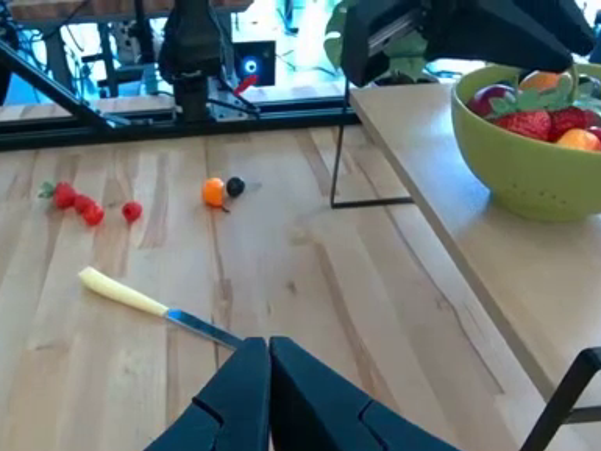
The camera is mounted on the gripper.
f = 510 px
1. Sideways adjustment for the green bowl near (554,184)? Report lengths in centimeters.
Just about 18.0 cm right.
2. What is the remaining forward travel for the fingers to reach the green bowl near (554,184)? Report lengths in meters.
0.199 m in the pointing direction.
